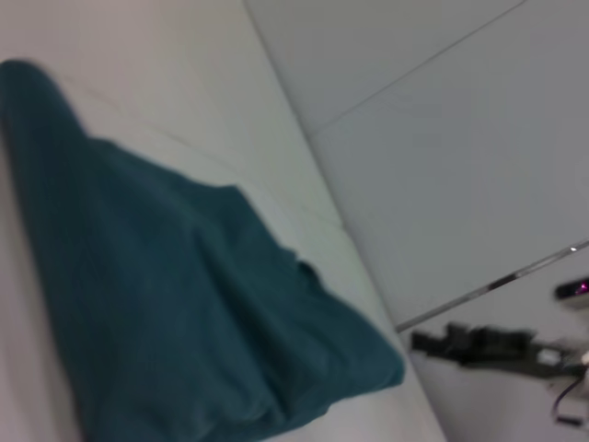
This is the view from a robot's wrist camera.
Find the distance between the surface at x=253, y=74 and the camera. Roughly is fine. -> 902 mm.
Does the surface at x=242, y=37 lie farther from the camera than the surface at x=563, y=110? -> Yes.
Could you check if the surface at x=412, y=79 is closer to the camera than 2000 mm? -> Yes.
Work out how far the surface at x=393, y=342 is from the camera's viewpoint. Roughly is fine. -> 847 mm.
